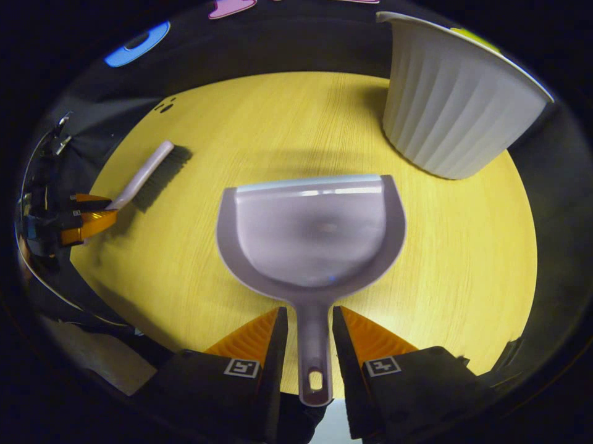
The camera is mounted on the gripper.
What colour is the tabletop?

The tabletop is yellow.

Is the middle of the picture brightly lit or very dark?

Brightly lit

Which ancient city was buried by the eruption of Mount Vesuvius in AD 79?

Pompeii was buried by the eruption of Mount Vesuvius in AD 79.

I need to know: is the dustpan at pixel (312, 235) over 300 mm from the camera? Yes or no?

no

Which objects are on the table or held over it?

There is a dustpan, a small brush, a ribbed bin and robot grippers.

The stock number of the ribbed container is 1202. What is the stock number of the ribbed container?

The ribbed container's stock number is 1202.

